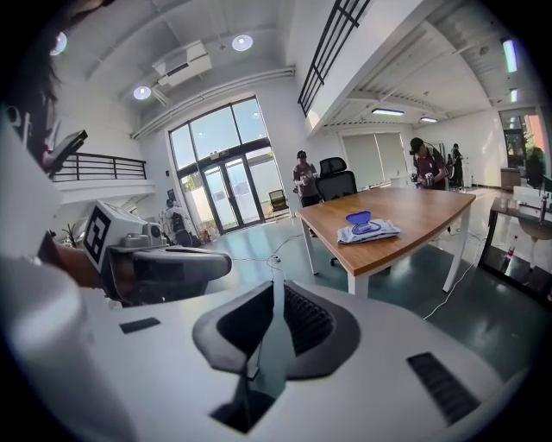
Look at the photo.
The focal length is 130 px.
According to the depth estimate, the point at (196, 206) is 4.10 m from the camera.
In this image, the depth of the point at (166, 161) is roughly 3.44 m.
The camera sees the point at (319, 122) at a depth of 2.63 m.
